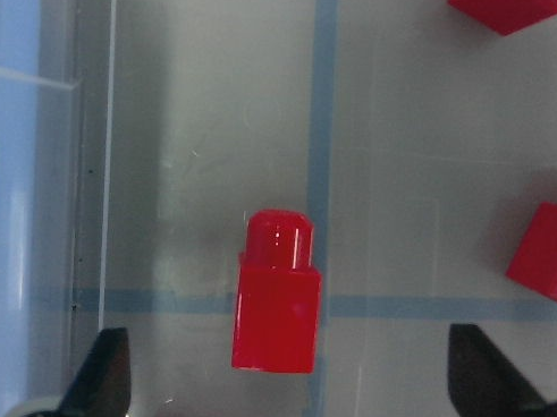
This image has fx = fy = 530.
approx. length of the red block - 0.061 m
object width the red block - 0.031 m
